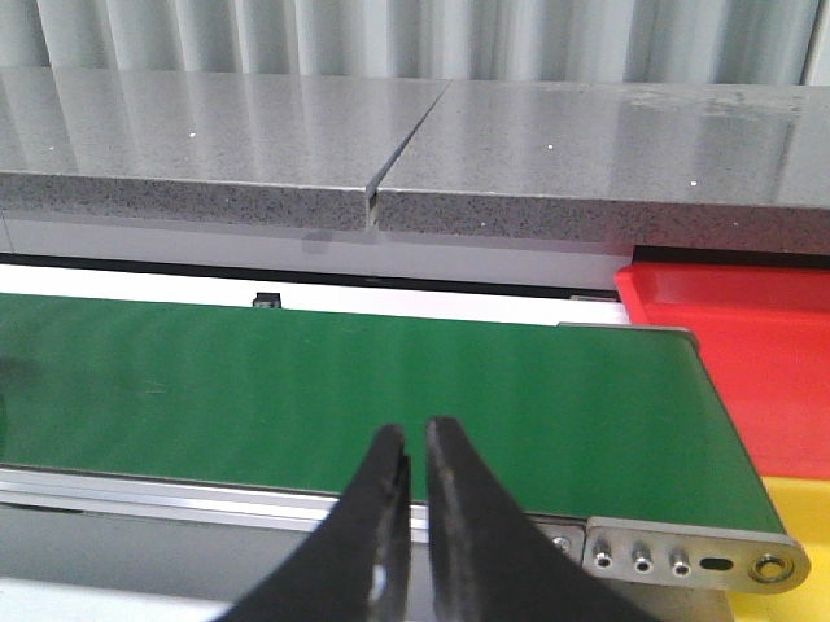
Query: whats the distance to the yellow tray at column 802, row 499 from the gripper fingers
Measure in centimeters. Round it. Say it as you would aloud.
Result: Twenty-nine centimetres
